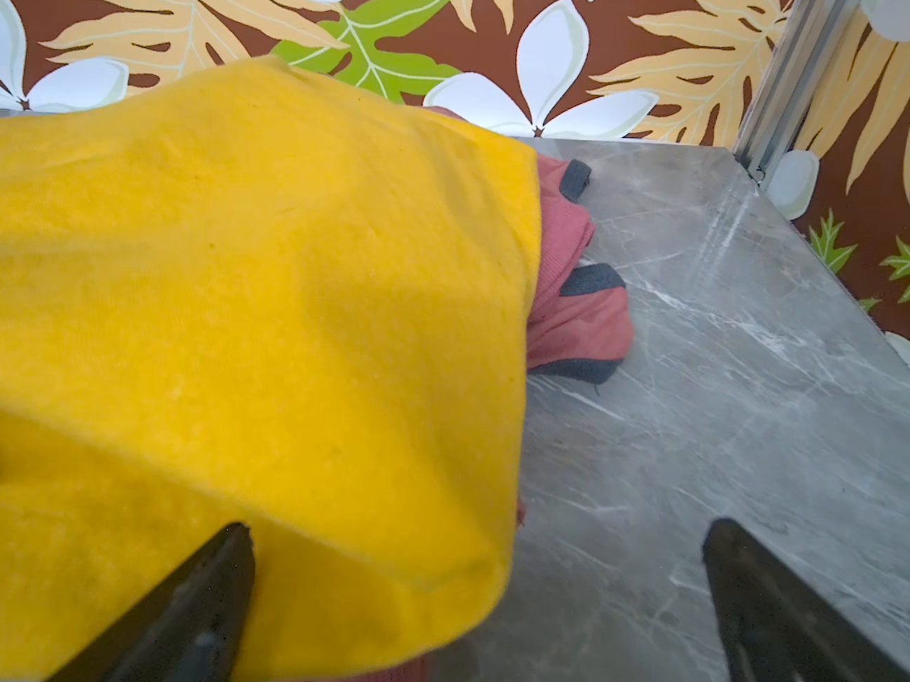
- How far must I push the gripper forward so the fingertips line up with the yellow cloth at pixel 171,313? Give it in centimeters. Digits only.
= 1.6
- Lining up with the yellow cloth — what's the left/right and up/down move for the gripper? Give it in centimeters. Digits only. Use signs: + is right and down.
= (-5.6, -4.2)
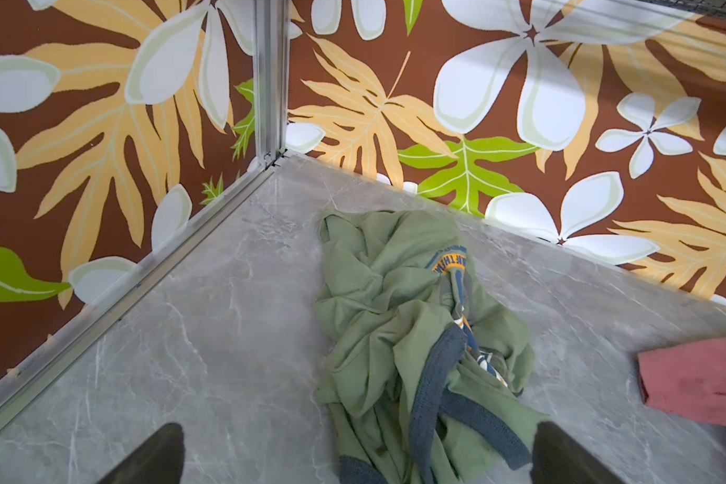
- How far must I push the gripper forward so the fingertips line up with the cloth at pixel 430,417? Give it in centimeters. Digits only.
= 9.1
